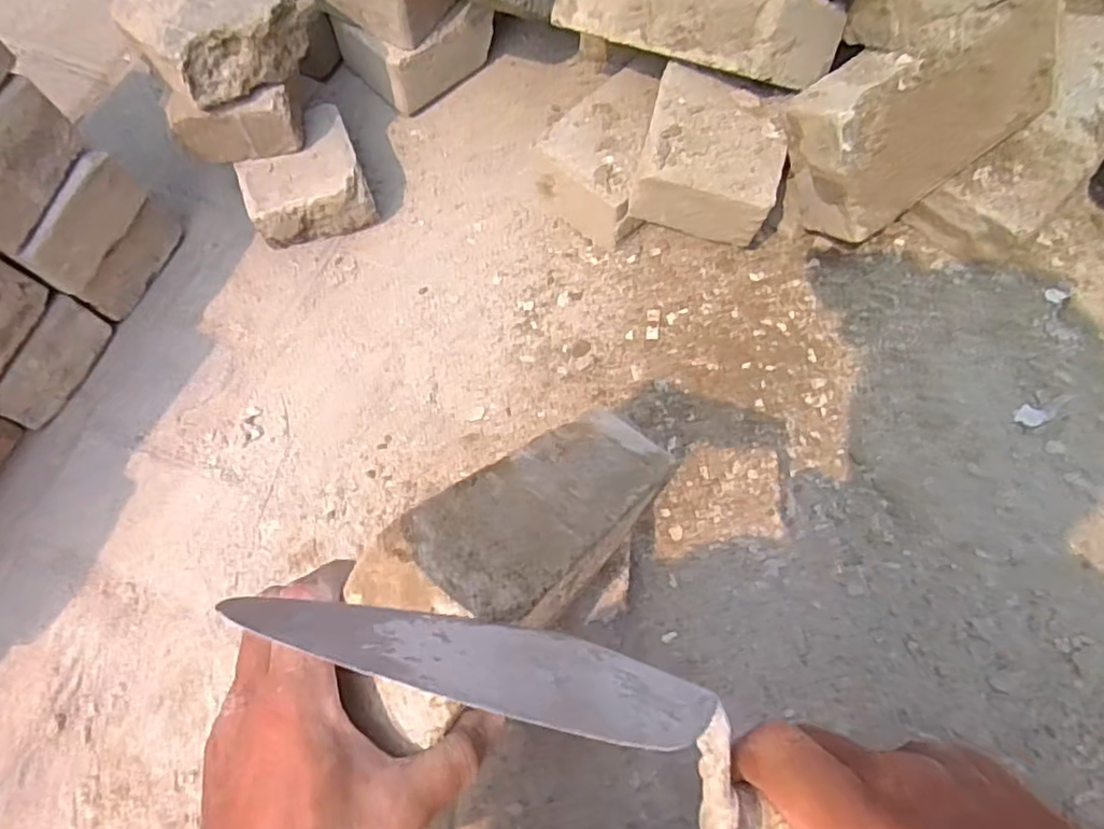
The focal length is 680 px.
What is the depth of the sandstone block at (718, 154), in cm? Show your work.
Edges: (736, 79), (693, 236)
True size ≈ 12.9 cm
Apparent size = √((736 - 693)² + (236 - 79)²) = 163 px
Depth = focal length × true size / apparent size = 680 × 12.9 / 163 = 53.8 cm
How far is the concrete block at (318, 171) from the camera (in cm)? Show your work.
Edges: (310, 107), (359, 230)
True size ≈ 12.2 cm
Apparent size = √((359 - 310)² + (230 - 107)²) = 132 px
Depth = focal length × true size / apparent size = 680 × 12.2 / 132 = 62.8 cm
